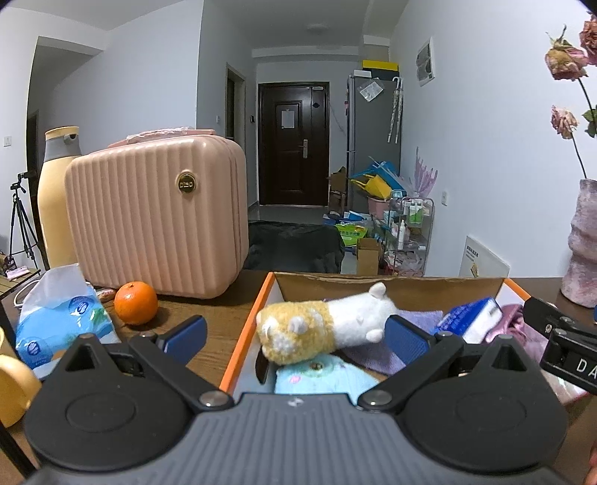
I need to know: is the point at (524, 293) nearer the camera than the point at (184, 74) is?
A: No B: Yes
B
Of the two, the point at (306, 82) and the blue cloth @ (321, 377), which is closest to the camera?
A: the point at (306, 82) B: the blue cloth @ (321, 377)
B
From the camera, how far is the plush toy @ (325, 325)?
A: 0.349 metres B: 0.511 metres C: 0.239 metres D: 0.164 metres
C
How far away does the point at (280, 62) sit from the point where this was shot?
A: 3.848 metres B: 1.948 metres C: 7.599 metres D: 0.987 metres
A
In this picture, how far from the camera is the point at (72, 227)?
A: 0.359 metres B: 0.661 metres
A
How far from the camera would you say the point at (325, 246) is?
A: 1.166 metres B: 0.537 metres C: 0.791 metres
A
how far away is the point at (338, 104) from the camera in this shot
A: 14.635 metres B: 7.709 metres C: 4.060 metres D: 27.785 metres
C
